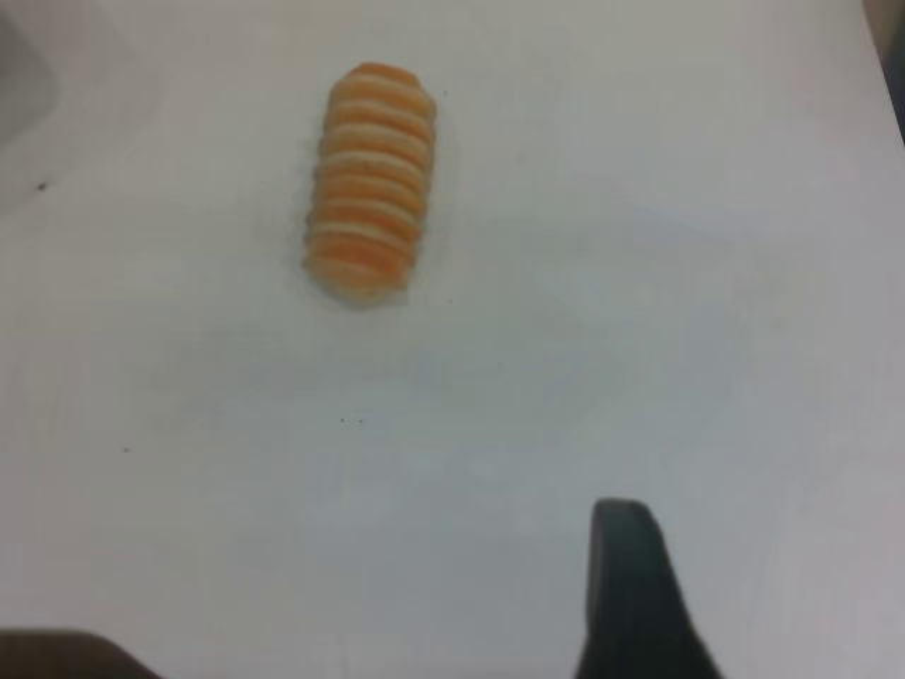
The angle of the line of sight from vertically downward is 26 degrees.
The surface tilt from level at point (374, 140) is 6 degrees.
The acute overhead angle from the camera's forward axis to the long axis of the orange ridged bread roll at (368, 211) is 2 degrees.
